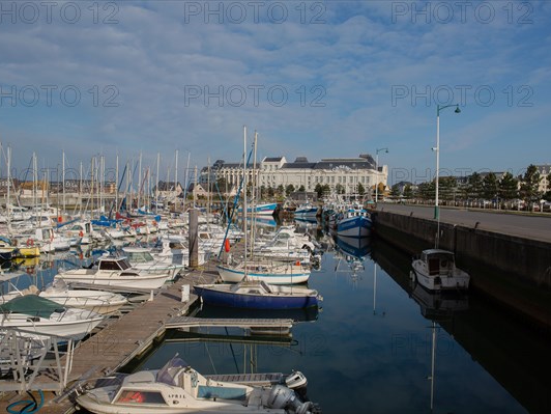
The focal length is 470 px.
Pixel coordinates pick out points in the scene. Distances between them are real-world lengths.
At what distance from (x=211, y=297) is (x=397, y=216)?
1524 inches

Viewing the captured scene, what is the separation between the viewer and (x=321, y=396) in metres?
14.4

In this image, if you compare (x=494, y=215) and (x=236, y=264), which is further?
(x=494, y=215)

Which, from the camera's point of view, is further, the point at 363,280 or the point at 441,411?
the point at 363,280

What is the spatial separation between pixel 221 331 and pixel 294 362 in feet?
15.4

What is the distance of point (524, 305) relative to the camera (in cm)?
2214

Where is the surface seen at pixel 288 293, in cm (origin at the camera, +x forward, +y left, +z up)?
(2354, -66, -435)

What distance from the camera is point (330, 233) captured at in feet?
240

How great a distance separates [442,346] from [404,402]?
647 cm

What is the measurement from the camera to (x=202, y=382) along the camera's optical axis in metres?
11.7

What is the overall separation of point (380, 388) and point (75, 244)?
132 feet

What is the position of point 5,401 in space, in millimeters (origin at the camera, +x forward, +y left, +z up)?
(12014, 6857, -4927)

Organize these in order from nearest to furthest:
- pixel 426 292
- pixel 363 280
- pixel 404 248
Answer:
pixel 426 292
pixel 363 280
pixel 404 248

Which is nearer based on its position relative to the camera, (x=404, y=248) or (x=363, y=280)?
(x=363, y=280)

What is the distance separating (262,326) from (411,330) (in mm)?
7372

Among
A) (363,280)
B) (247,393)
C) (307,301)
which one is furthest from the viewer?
(363,280)

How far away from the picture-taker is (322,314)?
2439 cm

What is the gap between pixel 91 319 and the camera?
17.6 meters

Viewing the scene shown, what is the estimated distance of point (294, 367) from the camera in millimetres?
16956

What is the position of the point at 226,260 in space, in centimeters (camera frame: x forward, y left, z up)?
(3243, 341, -374)

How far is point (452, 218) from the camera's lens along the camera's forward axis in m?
46.1

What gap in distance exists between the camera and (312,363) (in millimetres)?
17332

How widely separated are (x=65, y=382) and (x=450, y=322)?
18.0 meters
